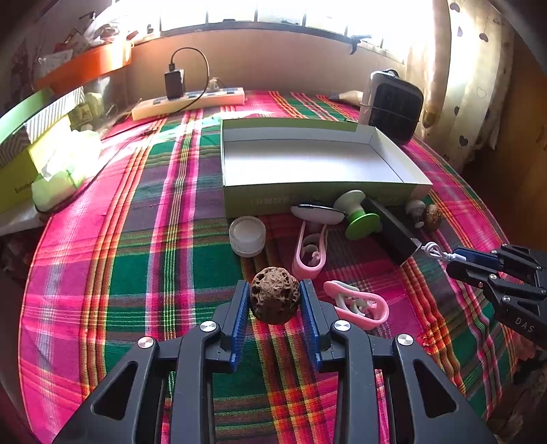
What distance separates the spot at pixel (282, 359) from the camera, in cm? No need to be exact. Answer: Somewhere near 11 centimeters.
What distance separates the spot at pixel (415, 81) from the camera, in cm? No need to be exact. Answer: Somewhere near 40 centimeters.
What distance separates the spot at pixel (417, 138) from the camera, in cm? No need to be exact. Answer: Somewhere near 42 centimeters.
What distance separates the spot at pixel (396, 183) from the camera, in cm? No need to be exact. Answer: Somewhere near 19 centimeters.
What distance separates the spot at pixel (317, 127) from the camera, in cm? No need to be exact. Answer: Somewhere near 27 centimeters.
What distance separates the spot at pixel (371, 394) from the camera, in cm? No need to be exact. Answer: Somewhere near 4 centimeters.
